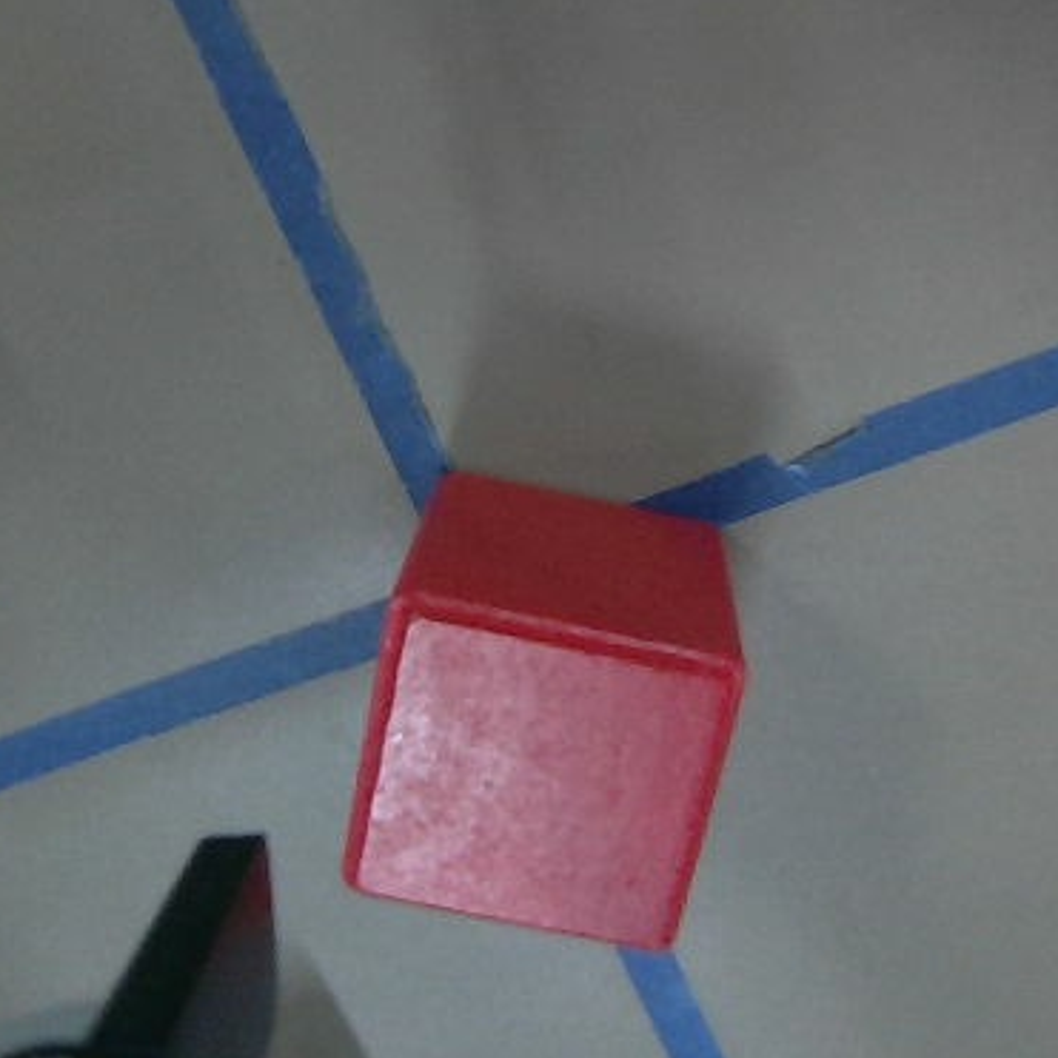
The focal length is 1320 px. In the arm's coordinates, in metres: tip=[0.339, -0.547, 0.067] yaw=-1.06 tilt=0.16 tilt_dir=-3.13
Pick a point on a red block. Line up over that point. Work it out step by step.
Red block: pixel (557, 691)
Spot straight below the gripper: (668, 771)
Gap right in the picture ≈ -0.015 m
Gap up in the picture ≈ 0.012 m
Picture right, in the arm's axes = (cos(yaw), sin(yaw)) = (cos(-1.06), sin(-1.06)) = (0.489, -0.872)
Picture up, in the arm's axes = (-sin(yaw), cos(yaw)) = (0.872, 0.489)
Move = gap right × picture right + gap up × picture up = -0.015 × (0.489, -0.872) + 0.012 × (0.872, 0.489) = (0.003, 0.019) m
Target = tip + move = (0.339, -0.547) + (0.003, 0.019) = (0.342, -0.528) m
Length of the move = √(0.003² + 0.019²) = 0.019 m
Lined up already (within 0.02 m)? 0.019 < 0.02, so yes
